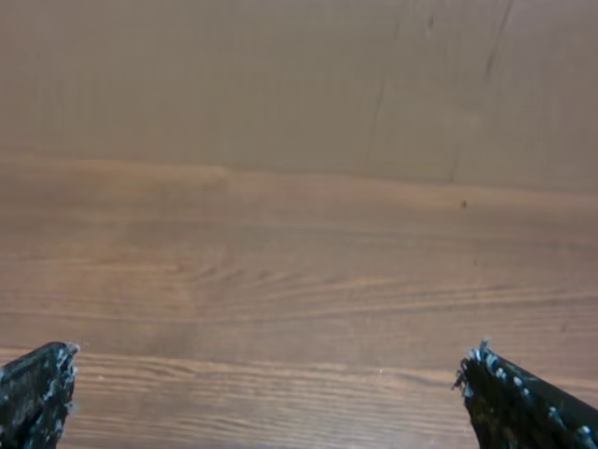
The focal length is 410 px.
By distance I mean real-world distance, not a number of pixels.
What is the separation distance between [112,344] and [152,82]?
0.395 meters

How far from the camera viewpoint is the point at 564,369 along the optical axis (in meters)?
0.378

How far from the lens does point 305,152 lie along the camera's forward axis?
650mm

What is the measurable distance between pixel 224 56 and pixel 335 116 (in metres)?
0.184

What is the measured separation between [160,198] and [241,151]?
0.160 metres

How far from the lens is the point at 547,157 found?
0.674 metres

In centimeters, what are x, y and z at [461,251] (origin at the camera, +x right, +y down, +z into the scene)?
(20.2, 3.4, 51.7)

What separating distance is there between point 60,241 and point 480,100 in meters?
0.606

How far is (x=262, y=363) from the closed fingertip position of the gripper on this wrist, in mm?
266

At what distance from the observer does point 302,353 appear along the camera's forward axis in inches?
14.15

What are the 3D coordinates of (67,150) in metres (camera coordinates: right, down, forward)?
(-0.372, -0.119, 0.628)

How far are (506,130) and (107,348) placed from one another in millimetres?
629

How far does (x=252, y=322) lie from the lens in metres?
0.382

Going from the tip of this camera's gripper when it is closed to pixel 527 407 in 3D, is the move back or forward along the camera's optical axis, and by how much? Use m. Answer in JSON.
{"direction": "back", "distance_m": 0.020}

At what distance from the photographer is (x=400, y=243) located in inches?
20.31

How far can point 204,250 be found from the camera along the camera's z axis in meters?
0.464

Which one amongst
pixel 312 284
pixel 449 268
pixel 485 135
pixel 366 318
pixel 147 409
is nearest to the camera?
pixel 147 409

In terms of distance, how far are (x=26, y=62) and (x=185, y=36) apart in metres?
0.234

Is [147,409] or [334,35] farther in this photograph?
[334,35]

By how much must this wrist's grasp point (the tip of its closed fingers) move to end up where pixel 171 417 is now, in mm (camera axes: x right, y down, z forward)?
(-89, 110, 201)

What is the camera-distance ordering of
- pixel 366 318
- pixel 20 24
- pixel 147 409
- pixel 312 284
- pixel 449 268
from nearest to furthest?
pixel 147 409 → pixel 366 318 → pixel 312 284 → pixel 449 268 → pixel 20 24

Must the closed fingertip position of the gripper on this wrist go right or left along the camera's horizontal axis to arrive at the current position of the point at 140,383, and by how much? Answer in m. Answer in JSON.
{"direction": "left", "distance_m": 0.120}

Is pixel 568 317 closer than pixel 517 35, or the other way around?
pixel 568 317

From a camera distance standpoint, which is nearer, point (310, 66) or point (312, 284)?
point (312, 284)

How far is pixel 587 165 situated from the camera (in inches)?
26.94

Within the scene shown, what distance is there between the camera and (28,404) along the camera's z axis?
0.075 metres

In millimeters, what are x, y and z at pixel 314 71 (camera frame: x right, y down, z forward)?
(21, -219, 583)
